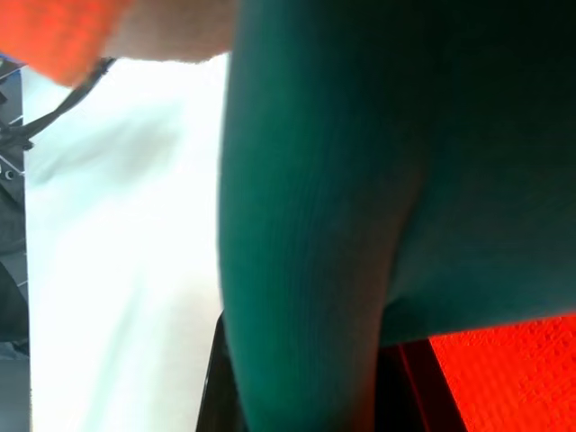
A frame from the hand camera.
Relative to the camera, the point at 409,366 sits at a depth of 6.1 cm.
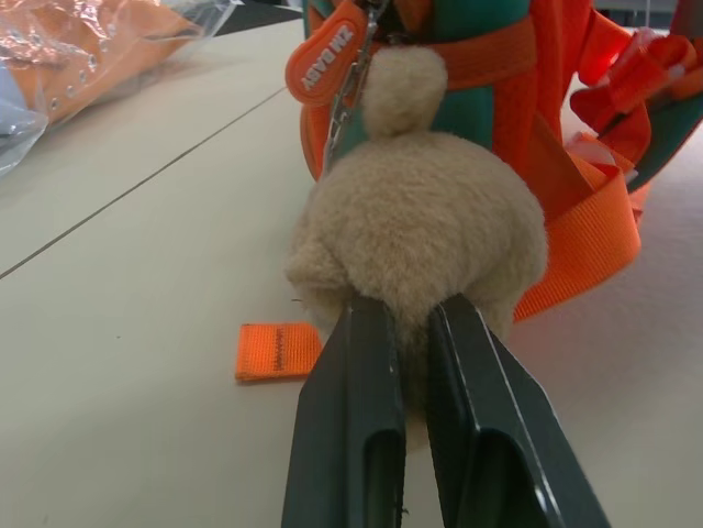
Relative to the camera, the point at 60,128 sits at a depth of 33.4 cm.
